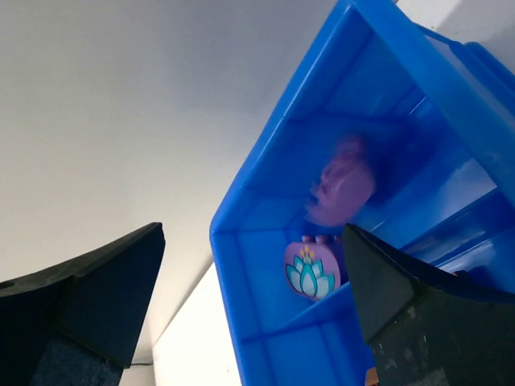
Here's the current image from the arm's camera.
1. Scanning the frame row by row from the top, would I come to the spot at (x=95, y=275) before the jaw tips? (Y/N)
N.
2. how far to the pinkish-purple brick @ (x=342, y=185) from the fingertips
The fingertips are 7.1 cm from the pinkish-purple brick @ (x=342, y=185).
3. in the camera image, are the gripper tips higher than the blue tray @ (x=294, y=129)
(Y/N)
N.
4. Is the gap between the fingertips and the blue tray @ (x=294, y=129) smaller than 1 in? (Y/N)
N
